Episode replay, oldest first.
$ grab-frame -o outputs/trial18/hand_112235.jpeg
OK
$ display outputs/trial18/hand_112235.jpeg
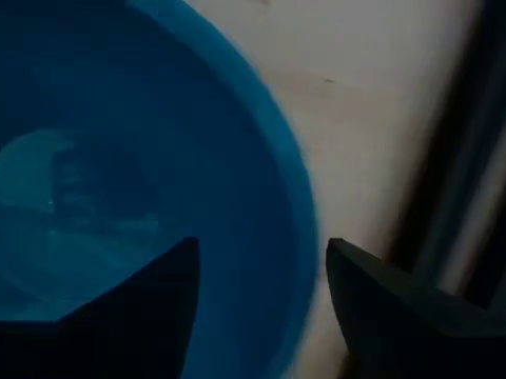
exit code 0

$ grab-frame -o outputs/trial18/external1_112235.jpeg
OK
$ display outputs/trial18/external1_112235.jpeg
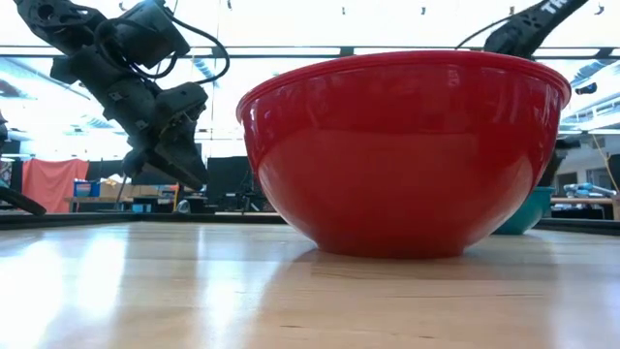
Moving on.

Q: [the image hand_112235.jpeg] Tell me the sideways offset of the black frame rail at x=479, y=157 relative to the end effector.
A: Close to 12.1 centimetres to the right.
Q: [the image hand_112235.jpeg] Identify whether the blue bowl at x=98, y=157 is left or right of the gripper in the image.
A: For the blue bowl at x=98, y=157, it's left.
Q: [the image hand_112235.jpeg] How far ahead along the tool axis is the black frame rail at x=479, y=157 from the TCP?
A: It's 7.7 centimetres.
